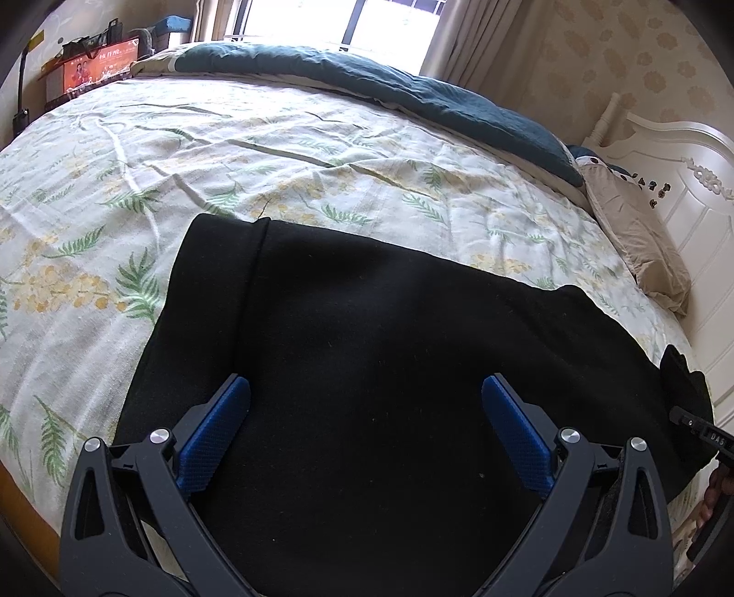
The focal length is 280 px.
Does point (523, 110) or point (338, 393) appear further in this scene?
point (523, 110)

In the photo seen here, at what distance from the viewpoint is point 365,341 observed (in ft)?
0.38

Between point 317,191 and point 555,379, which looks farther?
point 317,191

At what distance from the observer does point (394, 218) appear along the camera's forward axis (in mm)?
236

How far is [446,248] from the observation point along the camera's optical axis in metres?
0.23

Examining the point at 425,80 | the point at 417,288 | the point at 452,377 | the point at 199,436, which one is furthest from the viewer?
the point at 425,80

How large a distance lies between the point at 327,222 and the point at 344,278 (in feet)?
0.26

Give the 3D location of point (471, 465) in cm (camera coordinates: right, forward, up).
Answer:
(4.6, 10.2, -7.3)

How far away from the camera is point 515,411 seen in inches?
3.21

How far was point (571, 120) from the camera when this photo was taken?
1011mm

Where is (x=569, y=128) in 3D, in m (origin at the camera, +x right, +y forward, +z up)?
(1.118, 1.042, 0.932)

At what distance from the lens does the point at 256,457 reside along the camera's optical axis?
0.09 m

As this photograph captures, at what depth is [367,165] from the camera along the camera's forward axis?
0.936ft

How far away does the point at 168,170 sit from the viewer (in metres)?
0.19

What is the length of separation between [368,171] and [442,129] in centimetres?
46.0

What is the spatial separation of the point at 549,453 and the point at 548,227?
457 millimetres

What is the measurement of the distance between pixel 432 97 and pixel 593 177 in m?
0.54

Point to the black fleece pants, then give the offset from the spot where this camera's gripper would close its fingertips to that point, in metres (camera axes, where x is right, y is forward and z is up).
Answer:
[390,368], offset (0.010, -0.017, 0.006)
